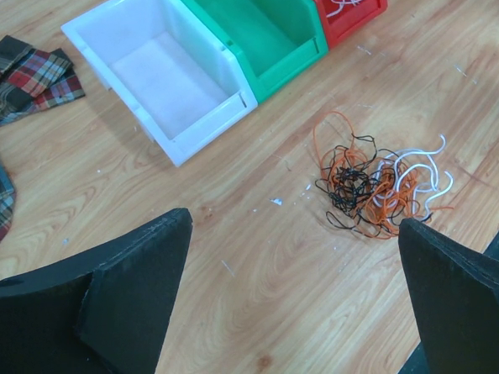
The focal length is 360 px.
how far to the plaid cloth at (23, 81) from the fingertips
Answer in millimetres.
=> about 432 millimetres
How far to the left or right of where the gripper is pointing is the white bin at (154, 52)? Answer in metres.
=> left: 0.187 metres
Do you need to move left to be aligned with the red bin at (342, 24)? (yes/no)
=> no
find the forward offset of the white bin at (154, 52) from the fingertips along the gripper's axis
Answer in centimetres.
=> about 33.4 centimetres
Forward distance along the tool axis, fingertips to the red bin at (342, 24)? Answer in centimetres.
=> about 37.0 centimetres
